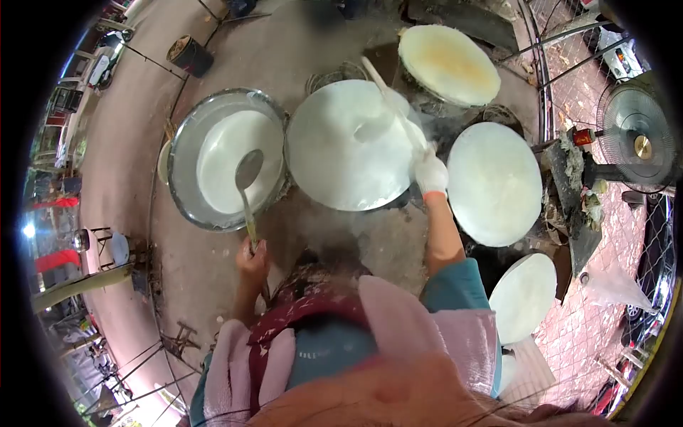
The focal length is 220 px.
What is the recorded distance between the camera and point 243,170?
404 mm

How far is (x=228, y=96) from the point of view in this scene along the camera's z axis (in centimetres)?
63.1

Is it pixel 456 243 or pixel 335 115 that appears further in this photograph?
pixel 335 115

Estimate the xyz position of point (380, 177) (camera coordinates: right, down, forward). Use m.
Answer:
(0.060, -0.132, 0.572)

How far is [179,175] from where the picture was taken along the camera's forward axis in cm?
64.2

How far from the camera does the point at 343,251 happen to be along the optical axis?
51.37 inches

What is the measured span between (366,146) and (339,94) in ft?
0.604

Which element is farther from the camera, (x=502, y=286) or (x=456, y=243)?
(x=502, y=286)

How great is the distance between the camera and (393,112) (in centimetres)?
54.1

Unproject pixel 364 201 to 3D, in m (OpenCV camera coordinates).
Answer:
(0.018, -0.068, 0.583)

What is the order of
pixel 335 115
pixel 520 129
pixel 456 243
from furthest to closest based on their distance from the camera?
pixel 520 129 > pixel 335 115 > pixel 456 243

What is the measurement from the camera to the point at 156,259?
1.415 m

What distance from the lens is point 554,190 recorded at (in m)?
0.672

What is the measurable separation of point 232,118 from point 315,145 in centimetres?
51.3

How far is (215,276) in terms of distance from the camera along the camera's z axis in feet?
4.841

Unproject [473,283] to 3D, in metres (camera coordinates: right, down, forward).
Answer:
(0.202, 0.098, 0.337)

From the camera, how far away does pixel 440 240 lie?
0.436 metres

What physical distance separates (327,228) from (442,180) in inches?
36.05

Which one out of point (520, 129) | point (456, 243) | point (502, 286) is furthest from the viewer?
point (520, 129)

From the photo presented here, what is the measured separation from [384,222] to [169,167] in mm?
1196

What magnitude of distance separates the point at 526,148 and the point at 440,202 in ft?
1.455

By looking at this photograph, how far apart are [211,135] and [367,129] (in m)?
0.707

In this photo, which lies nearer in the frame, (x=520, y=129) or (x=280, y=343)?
(x=280, y=343)
